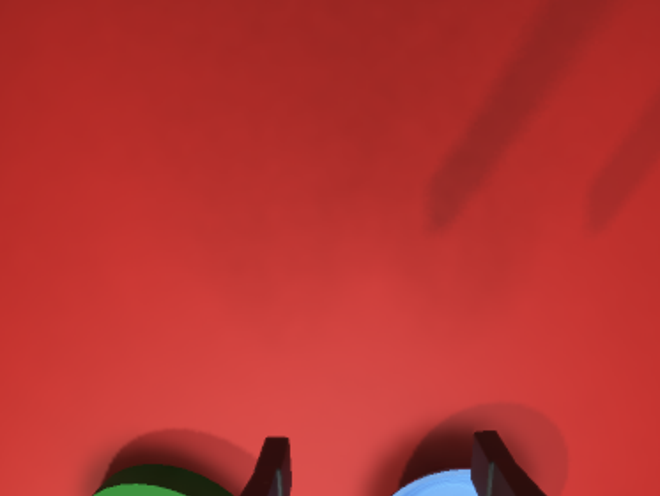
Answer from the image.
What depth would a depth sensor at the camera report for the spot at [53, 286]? Somewhere near 0.257 meters.
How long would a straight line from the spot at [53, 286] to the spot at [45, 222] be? About 0.036 meters, straight-line.
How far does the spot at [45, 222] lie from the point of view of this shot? That's 0.254 meters.
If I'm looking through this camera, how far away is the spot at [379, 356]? 0.249 meters from the camera.
